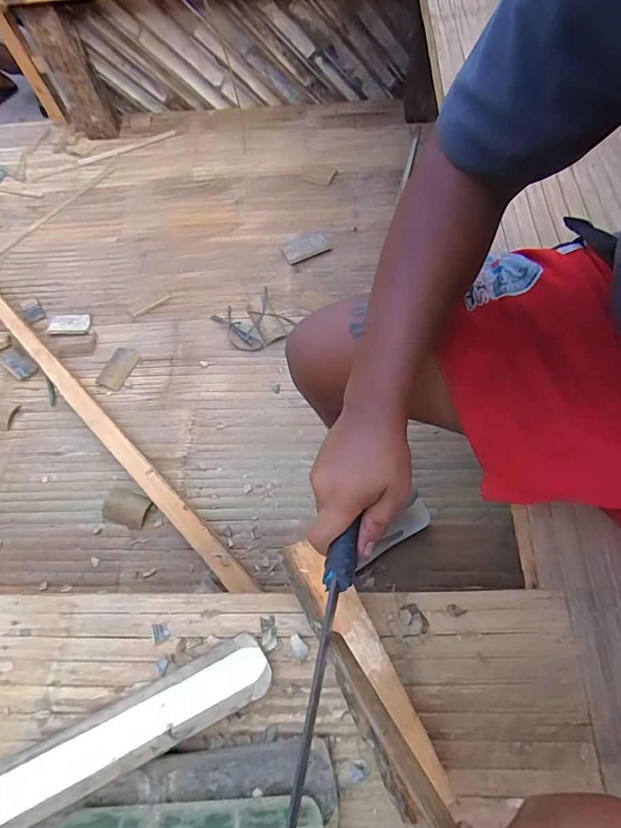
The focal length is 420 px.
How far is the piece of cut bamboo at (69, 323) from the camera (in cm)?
119.5
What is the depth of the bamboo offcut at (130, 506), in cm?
97.2
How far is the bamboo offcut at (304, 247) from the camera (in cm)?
124.3
